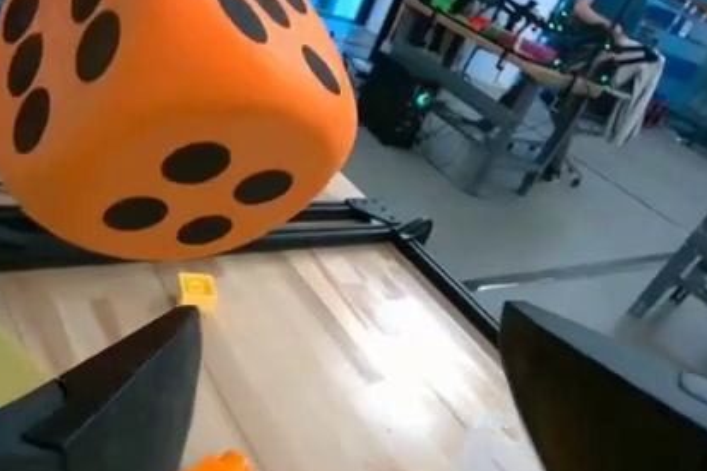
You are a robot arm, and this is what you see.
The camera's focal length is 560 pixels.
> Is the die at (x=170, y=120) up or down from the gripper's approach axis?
up
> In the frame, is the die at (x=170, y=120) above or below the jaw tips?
above
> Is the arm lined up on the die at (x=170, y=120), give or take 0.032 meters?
no
